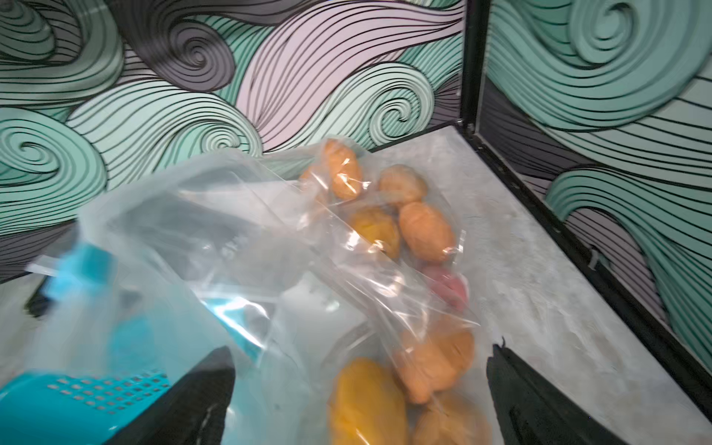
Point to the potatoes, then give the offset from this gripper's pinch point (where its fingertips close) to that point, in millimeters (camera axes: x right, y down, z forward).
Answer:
(426,230), offset (78, -39, 211)

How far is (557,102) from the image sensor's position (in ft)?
1.065

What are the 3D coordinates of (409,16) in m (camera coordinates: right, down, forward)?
(0.076, -0.309, 0.407)

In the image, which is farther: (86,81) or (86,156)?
(86,156)

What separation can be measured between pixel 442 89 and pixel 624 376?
46.8 cm

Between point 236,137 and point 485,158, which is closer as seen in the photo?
point 485,158

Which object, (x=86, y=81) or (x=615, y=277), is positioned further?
(x=86, y=81)

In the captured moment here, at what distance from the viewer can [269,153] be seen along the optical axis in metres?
0.516

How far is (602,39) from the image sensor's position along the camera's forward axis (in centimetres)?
25.6

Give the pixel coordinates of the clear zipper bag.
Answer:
[231, 230]

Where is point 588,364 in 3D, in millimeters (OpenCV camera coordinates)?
(220, 131, 243)

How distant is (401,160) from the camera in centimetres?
48.4

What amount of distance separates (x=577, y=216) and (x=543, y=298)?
131mm

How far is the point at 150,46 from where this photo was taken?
37.2cm

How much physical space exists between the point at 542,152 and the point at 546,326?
233 millimetres

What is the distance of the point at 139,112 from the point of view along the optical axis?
42.6 cm

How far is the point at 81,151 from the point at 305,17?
456 mm

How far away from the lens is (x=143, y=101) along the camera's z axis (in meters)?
0.416

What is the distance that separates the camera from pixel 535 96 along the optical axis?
354mm
